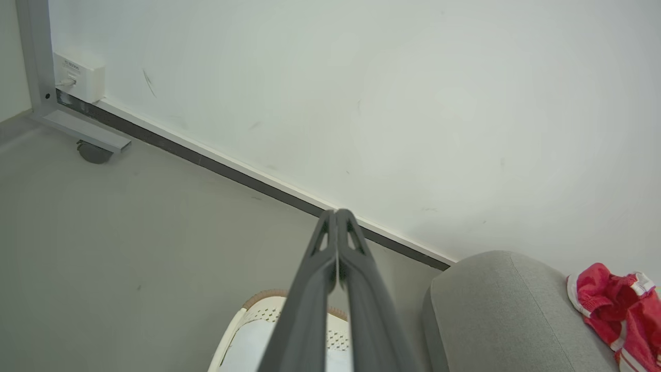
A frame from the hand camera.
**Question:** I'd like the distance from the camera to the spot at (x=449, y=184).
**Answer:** Maybe 734 mm.

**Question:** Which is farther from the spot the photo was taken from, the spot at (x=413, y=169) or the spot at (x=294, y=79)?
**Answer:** I'd go with the spot at (x=413, y=169).

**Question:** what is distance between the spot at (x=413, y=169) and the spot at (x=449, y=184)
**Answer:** Roughly 125 mm in a straight line.

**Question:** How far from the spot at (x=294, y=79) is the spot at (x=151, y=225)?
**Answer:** They're about 455 mm apart.

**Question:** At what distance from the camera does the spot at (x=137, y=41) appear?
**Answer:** Around 537 mm.

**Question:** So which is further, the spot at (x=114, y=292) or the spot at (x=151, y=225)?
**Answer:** The spot at (x=151, y=225) is further.

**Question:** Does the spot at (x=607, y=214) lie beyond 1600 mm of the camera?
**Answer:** No

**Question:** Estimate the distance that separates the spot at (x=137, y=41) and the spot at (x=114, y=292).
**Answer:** 531 mm

